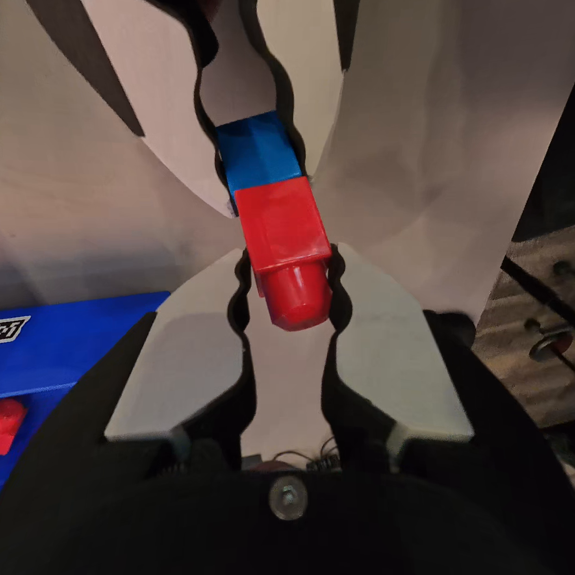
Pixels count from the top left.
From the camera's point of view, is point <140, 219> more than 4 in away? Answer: Yes.
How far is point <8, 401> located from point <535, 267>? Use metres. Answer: Around 1.852 m.
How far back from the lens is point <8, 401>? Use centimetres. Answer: Around 33.1 cm.
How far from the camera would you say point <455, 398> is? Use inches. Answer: Around 2.7 in.
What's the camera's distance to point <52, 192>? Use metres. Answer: Around 0.226 m.
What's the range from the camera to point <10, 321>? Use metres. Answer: Around 0.261 m.
